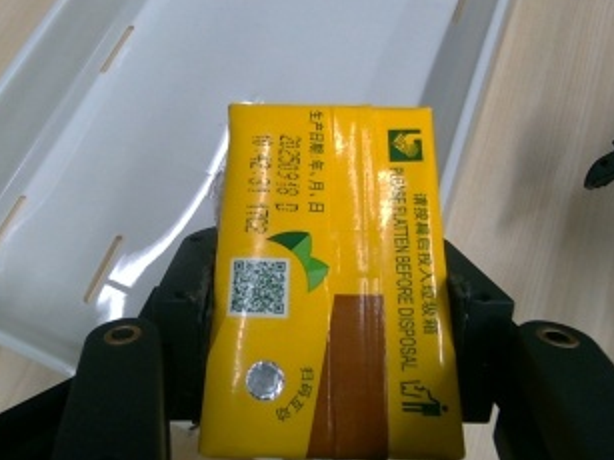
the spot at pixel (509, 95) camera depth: 0.257 m.
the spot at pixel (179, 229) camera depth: 0.212 m.
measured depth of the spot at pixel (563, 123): 0.255 m.
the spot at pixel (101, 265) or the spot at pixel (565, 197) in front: The spot at pixel (101, 265).
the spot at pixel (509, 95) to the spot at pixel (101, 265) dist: 0.240 m.
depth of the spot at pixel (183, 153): 0.225 m.
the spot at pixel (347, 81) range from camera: 0.248 m.
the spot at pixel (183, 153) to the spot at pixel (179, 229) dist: 0.042 m.
